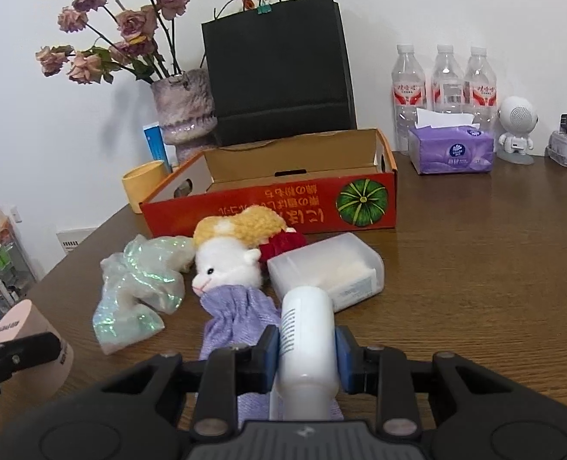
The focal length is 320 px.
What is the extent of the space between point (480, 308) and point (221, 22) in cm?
60.6

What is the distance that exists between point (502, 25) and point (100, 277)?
850 millimetres

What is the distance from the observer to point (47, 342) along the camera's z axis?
154 mm

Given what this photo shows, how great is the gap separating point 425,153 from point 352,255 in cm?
30.8

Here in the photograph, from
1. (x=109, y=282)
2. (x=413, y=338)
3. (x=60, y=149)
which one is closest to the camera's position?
(x=413, y=338)

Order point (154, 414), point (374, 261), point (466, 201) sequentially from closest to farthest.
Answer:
point (154, 414) < point (374, 261) < point (466, 201)

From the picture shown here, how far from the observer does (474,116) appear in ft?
1.661

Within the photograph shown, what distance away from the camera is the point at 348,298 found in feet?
0.833

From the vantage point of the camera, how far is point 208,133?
2.146ft

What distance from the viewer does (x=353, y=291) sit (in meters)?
0.253

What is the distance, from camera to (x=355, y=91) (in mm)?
616

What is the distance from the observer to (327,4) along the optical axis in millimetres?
436

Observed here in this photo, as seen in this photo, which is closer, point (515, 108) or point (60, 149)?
point (515, 108)

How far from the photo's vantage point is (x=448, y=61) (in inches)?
19.45

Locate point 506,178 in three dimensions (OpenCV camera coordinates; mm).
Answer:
(374, -97, 446)

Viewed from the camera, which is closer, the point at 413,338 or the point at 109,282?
the point at 413,338

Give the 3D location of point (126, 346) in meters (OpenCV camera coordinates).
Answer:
(-0.153, 0.108, 0.269)

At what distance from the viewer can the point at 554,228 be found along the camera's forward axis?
301 mm

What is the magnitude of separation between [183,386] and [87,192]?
1144mm

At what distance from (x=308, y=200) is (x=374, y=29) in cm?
43.6

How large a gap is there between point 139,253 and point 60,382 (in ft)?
0.584

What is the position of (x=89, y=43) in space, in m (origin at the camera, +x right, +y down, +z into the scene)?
(-0.577, -0.559, 0.698)

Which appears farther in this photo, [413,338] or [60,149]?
[60,149]
